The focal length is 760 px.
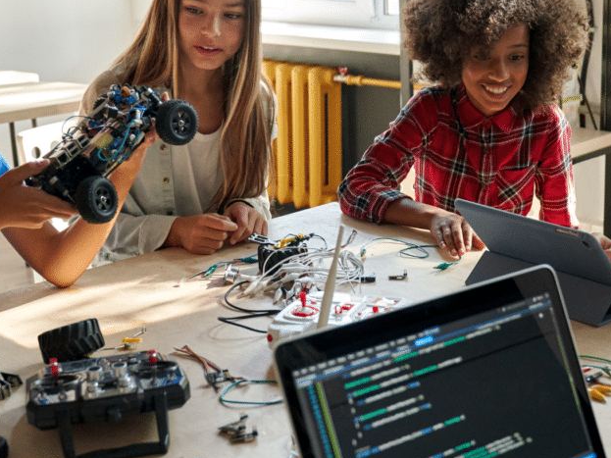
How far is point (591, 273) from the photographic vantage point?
1.11m

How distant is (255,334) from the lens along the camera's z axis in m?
1.12

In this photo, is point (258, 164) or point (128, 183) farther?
point (258, 164)

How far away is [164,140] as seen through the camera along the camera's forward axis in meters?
1.30

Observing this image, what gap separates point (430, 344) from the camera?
65 centimetres

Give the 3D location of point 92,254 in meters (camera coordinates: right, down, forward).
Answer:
(-0.38, 0.05, 1.35)

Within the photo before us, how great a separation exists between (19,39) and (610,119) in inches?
109

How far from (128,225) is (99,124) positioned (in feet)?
1.38

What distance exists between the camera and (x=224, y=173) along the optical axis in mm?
1732

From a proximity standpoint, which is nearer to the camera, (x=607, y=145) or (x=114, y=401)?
(x=114, y=401)

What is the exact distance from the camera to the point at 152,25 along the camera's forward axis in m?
1.71

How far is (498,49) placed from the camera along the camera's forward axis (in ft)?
5.61

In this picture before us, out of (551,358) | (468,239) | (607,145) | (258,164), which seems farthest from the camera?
(607,145)

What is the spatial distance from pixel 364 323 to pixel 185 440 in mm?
345

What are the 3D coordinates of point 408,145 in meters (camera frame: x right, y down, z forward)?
(0.24, -0.19, 1.79)

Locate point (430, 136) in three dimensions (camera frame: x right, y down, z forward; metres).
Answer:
(0.29, -0.22, 1.82)

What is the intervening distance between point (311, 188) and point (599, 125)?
134 cm

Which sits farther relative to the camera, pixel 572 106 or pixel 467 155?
pixel 572 106

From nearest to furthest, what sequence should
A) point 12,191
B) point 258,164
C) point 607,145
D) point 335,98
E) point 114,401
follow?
1. point 114,401
2. point 12,191
3. point 258,164
4. point 607,145
5. point 335,98

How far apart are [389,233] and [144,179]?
0.56m

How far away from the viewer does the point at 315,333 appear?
60 centimetres

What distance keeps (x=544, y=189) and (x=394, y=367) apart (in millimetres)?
1300

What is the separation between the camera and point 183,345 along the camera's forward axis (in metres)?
1.09
